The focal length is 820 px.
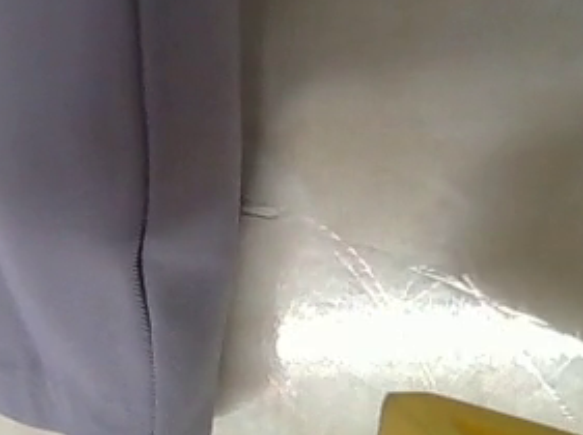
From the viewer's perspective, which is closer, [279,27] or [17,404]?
[279,27]

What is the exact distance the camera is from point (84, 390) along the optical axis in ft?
0.425

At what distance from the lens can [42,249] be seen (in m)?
0.123

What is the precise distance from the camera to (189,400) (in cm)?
12.7

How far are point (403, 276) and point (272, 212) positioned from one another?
0.020 meters

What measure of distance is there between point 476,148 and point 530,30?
16 millimetres

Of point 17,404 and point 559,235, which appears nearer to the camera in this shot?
point 559,235

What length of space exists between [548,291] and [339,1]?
4.5cm

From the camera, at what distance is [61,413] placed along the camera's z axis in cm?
13.7

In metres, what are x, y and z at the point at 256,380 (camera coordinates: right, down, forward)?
(-0.006, 0.026, 0.135)

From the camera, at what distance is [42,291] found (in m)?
0.126

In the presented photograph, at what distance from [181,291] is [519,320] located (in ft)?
0.150

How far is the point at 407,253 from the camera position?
116 millimetres

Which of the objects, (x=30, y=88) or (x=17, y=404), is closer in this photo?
(x=30, y=88)

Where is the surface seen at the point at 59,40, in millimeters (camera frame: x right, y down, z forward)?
(-32, -24, 108)

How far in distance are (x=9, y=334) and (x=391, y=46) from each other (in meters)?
0.085

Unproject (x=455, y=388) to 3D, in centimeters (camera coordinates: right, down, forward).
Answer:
(2.2, 2.3, 12.3)

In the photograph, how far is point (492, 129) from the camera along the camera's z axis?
4.15 inches

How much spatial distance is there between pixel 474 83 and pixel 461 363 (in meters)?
0.040

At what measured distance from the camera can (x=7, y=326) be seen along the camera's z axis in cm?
14.2

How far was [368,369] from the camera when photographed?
0.126 meters
